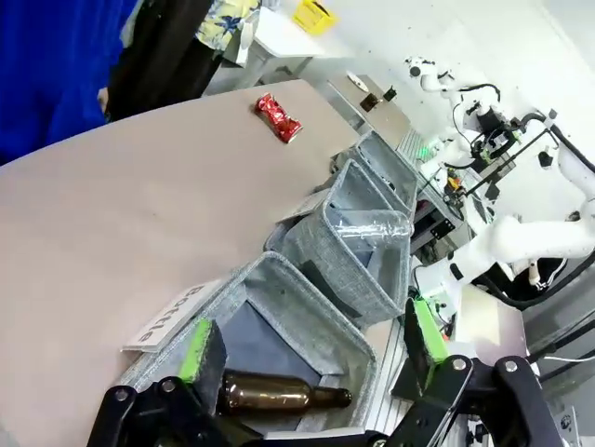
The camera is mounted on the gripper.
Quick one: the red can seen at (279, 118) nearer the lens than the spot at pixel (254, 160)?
No
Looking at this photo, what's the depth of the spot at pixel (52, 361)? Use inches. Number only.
9.7
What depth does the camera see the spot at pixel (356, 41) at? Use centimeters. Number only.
307.9
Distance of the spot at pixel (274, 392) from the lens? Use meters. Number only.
0.336
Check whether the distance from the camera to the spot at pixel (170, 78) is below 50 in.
Yes
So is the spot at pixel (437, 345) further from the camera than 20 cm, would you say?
No
